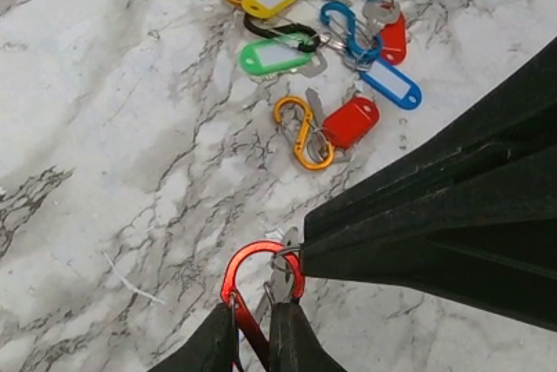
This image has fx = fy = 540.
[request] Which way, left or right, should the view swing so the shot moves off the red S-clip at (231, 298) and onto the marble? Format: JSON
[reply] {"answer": "left"}
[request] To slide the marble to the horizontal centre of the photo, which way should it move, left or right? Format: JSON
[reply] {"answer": "right"}
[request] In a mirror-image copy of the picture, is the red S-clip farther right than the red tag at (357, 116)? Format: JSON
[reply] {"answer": "yes"}
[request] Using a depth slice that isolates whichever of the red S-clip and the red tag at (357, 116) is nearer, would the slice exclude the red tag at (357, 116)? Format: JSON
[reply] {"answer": "yes"}
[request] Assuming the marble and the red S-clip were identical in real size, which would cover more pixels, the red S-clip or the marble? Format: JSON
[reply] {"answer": "the red S-clip"}
